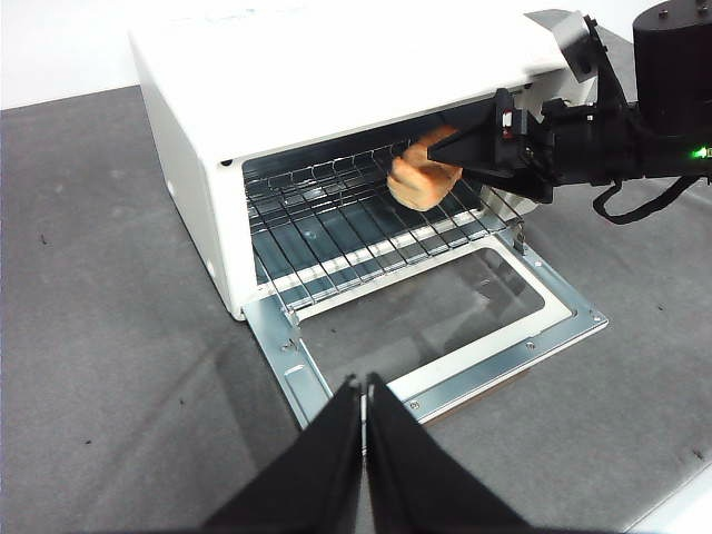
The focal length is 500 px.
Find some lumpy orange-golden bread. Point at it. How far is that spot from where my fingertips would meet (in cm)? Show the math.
Where the fingertips would meet: pixel (368, 388), depth ≈ 12.3 cm
Lumpy orange-golden bread: pixel (418, 180), depth ≈ 44.9 cm
Forward = object depth - fingertip depth = 44.9 - 12.3 = 32.6 cm
Right of the fingertips ≈ 4.8 cm
Down from the fingertips ≈ -10.7 cm
Distance = √(forward² + right² + down²) = √(32.6² + 4.8² + (-10.7)²) = 34.6 cm
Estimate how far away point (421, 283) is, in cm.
52.7
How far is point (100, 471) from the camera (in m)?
0.376
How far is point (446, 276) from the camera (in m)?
0.538
